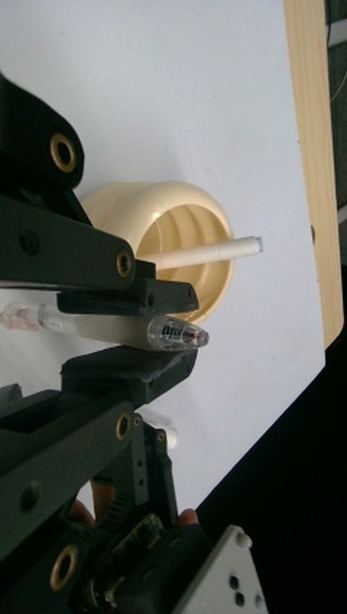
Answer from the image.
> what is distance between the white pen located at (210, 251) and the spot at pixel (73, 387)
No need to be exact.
146mm
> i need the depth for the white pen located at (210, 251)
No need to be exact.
209mm
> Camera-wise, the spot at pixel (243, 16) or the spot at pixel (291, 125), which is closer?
The spot at pixel (243, 16)
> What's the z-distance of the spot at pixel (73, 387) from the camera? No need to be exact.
85mm
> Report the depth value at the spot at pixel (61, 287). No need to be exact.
61mm
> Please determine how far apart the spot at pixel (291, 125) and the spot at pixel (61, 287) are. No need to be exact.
385mm
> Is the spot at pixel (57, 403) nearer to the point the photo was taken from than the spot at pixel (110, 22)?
Yes
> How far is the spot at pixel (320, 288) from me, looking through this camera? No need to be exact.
518mm
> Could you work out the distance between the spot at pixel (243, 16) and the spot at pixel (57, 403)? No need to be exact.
361mm
